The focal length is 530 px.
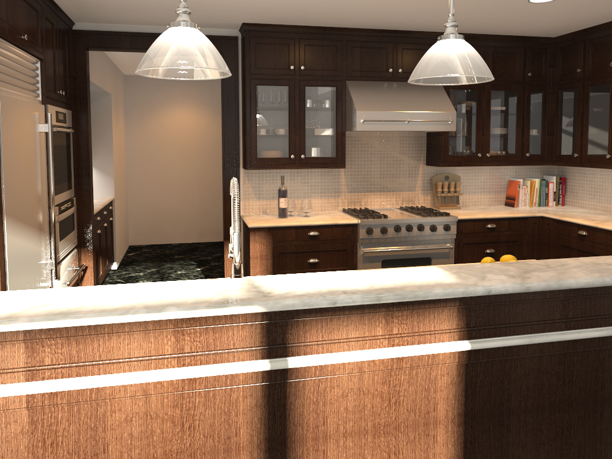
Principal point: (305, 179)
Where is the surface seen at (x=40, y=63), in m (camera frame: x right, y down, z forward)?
(-1.77, -0.78, 3.51)

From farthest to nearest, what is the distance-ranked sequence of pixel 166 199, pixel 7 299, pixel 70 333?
pixel 166 199
pixel 7 299
pixel 70 333

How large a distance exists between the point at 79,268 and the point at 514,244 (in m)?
3.82

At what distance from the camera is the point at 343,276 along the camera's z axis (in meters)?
1.91

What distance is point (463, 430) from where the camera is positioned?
1814mm

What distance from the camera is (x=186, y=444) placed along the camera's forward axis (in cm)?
160

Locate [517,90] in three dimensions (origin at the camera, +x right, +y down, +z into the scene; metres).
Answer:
(2.06, -0.87, 5.13)

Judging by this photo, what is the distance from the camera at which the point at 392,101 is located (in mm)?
4631

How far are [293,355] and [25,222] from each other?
2148 millimetres

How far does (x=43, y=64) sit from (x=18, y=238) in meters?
1.26

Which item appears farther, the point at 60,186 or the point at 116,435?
the point at 60,186

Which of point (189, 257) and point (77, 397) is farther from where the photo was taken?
point (189, 257)

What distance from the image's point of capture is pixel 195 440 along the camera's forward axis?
161cm

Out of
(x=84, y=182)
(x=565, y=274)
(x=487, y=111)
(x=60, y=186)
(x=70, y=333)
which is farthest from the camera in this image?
(x=487, y=111)

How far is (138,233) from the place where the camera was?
26.7 feet

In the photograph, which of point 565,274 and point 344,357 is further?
point 565,274

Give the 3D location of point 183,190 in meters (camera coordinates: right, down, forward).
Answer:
(-1.92, 0.17, 8.23)

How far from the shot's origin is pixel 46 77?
11.7 feet

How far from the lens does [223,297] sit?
1.65 metres

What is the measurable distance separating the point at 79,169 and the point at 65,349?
3.36m

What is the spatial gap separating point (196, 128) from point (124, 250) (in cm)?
214

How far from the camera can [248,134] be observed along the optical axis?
15.0ft

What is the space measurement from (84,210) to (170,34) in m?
3.34
